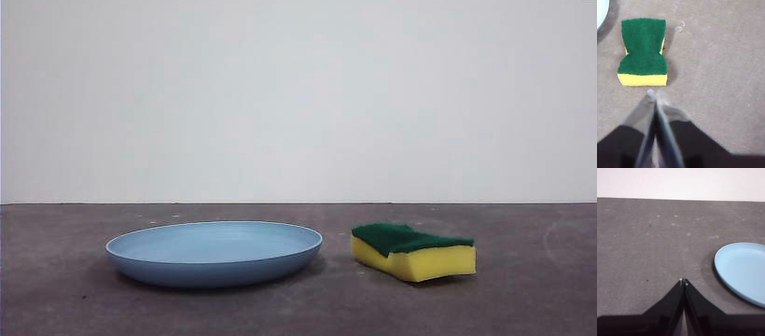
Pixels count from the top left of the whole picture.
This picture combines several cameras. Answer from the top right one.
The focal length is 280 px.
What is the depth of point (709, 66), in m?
0.41
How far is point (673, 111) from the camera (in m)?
0.11
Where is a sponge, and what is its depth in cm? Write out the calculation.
Pixel: (643, 51)
Endpoints: (642, 18), (642, 85)
Apparent size = 85 − 18 = 67 px
Actual size ≈ 10.0 cm
Depth = focal length × actual size ÷ apparent size = 280 × 10.0 ÷ 67 = 41.8 cm
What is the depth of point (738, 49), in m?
0.42
